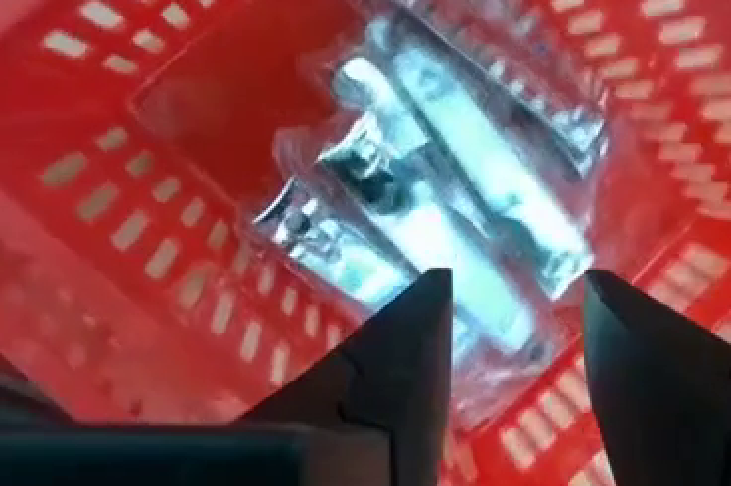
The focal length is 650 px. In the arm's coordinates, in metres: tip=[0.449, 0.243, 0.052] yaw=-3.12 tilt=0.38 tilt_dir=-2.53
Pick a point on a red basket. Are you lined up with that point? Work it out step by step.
Red basket: pixel (88, 112)
Spot straight below the gripper: (443, 237)
Offset right in the image ≈ -0.071 m
Offset up in the image ≈ 0.031 m
Image right, in the arm's axes = (cos(yaw), sin(yaw)) = (cos(-3.12), sin(-3.12)) = (-1.000, -0.022)
Image up, in the arm's axes = (-sin(yaw), cos(yaw)) = (0.022, -1.000)
Move = offset right · image right + offset up · image up = -0.071 · (-1.000, -0.022) + 0.031 · (0.022, -1.000) = (0.072, -0.029) m
New position = tip + move = (0.449, 0.243) + (0.072, -0.029) = (0.521, 0.214) m
Distance to move = √(0.072² + (-0.029)²) = 0.078 m
Lined up (within 0.02 m)? 0.078 ≥ 0.02, so no
